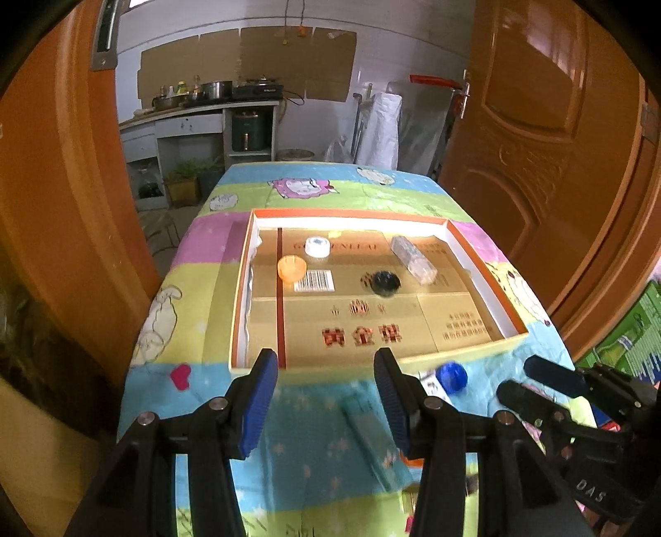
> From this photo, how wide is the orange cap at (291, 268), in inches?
Approximately 1.3 inches.
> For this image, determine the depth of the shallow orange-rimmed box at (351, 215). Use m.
Somewhere near 0.342 meters.
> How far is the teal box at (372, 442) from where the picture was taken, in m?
That's 0.162 meters.
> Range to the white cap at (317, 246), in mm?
Roughly 297 millimeters.
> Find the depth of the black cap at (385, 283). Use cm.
That's 26.5 centimeters.
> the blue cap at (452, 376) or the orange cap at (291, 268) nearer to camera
The blue cap is nearer.
